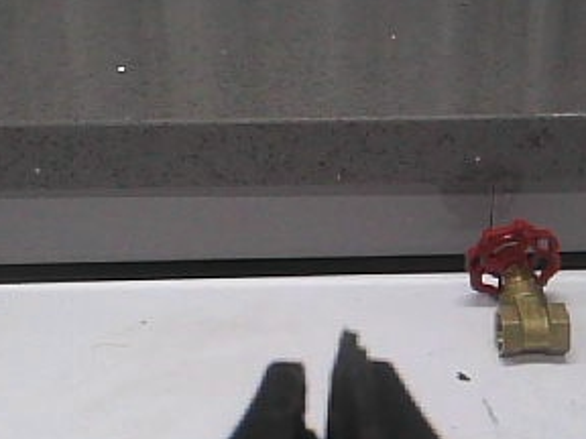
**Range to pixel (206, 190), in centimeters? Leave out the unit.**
57.0

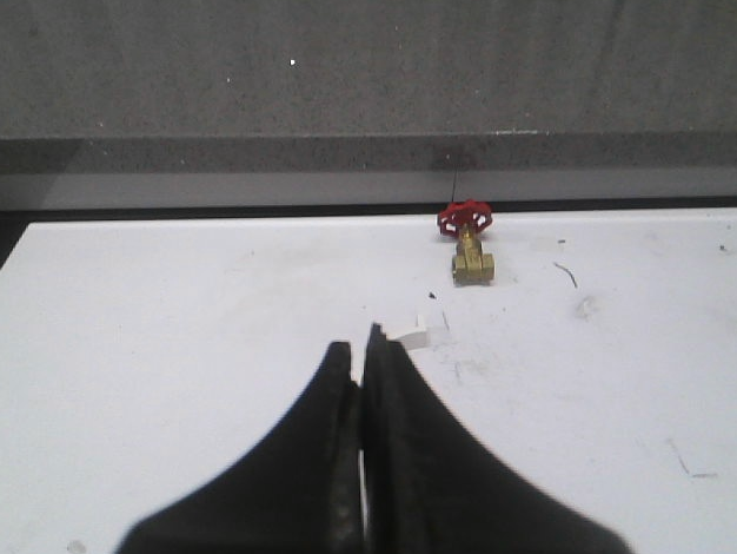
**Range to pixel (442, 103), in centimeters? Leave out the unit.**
55.4

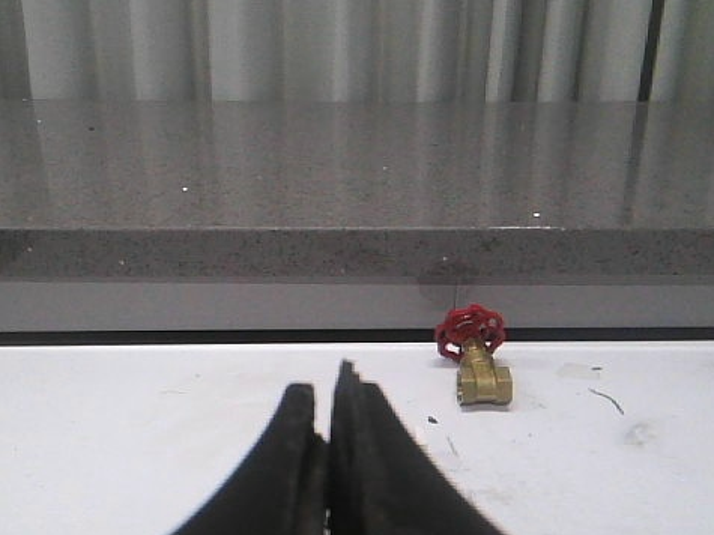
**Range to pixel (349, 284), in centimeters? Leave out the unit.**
57.5

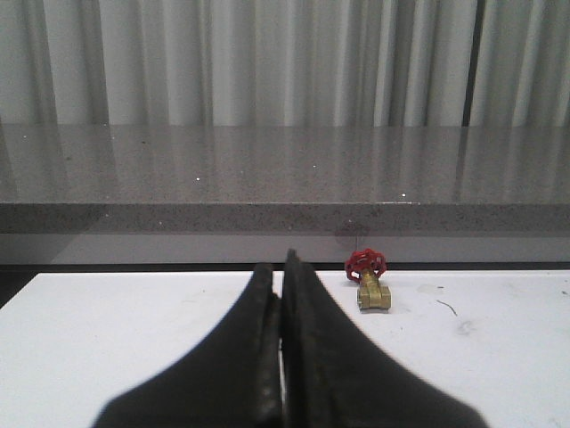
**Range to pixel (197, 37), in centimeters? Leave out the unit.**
113.5

